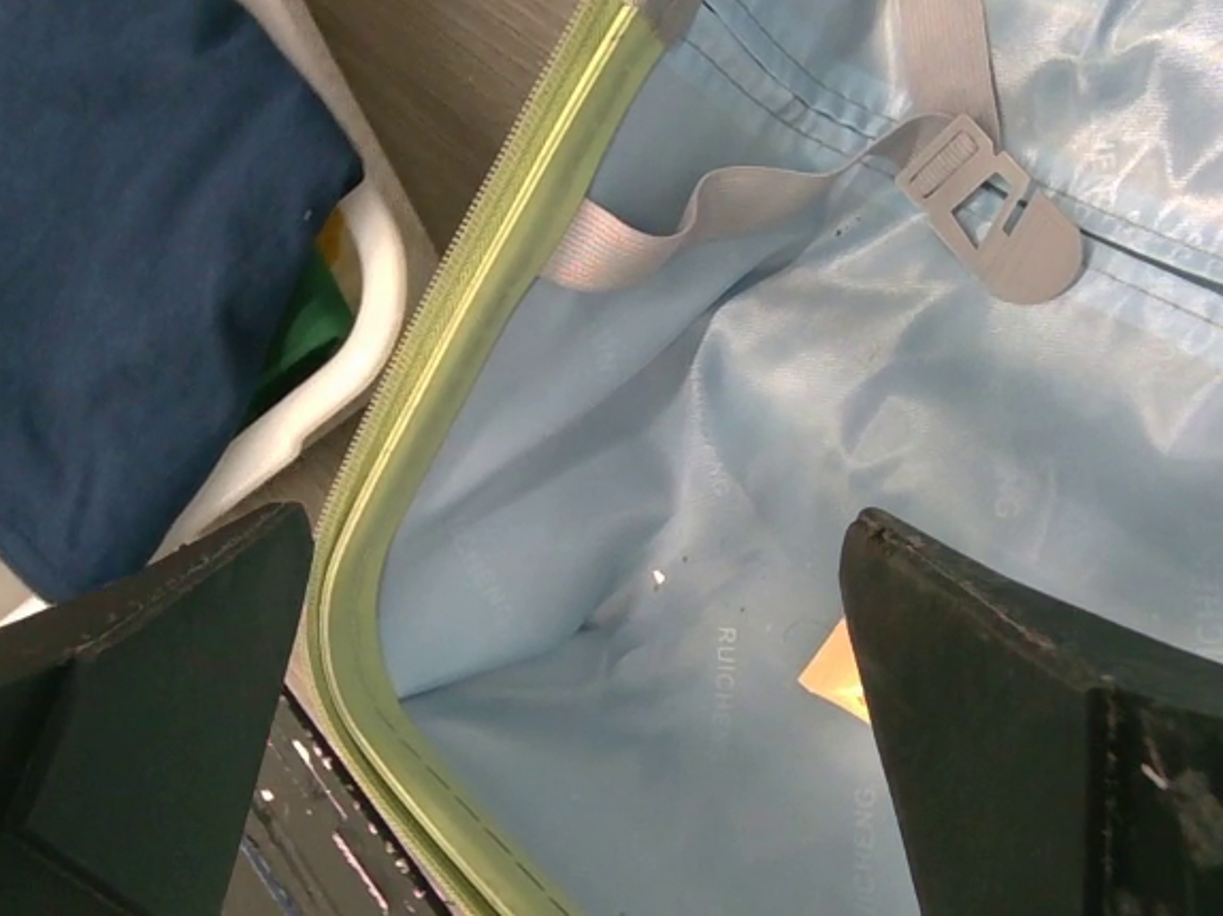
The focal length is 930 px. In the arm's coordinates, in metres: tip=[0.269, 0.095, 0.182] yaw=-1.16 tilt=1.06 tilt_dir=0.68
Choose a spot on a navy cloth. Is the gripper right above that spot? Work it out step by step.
Navy cloth: at (54, 143)
Spot straight below the gripper: (787, 531)
Offset right in the image: about -0.203 m
Offset up in the image: about 0.121 m
Image right, in the arm's axes = (cos(yaw), sin(yaw)) = (cos(-1.16), sin(-1.16)) = (0.399, -0.917)
Image up, in the arm's axes = (-sin(yaw), cos(yaw)) = (0.917, 0.399)
Move = offset right * image right + offset up * image up = -0.203 * (0.399, -0.917) + 0.121 * (0.917, 0.399) = (0.030, 0.234) m
Goal = tip + move = (0.269, 0.095) + (0.030, 0.234) = (0.299, 0.329) m
Distance to move = sqrt(0.030^2 + 0.234^2) = 0.236 m
Lined up (within 0.02 m)? 0.236 >= 0.02, so no
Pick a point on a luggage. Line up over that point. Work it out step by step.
Luggage: at (1132, 361)
Spot straight below the gripper: (787, 531)
Offset right in the image: about 0.099 m
Offset up in the image: about 0.047 m
Image right, in the arm's axes = (cos(yaw), sin(yaw)) = (cos(-1.16), sin(-1.16)) = (0.399, -0.917)
Image up, in the arm's axes = (-sin(yaw), cos(yaw)) = (0.917, 0.399)
Move = offset right * image right + offset up * image up = 0.099 * (0.399, -0.917) + 0.047 * (0.917, 0.399) = (0.083, -0.072) m
Goal = tip + move = (0.269, 0.095) + (0.083, -0.072) = (0.352, 0.023) m
Distance to move = sqrt(0.083^2 + (-0.072)^2) = 0.110 m
Lined up already (within 0.02 m)? 0.110 >= 0.02, so no
